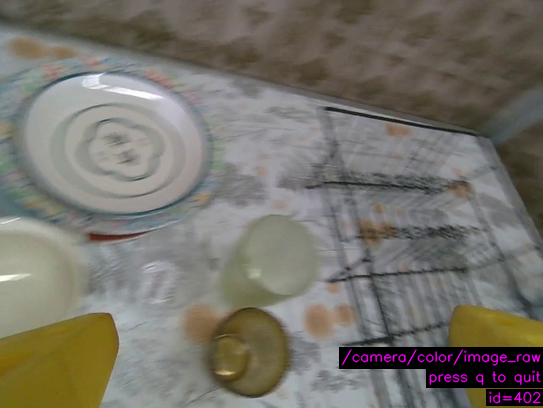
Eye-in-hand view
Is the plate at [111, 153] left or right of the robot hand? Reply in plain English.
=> Left!
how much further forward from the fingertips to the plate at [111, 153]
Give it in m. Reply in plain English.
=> Still 0.297 m.
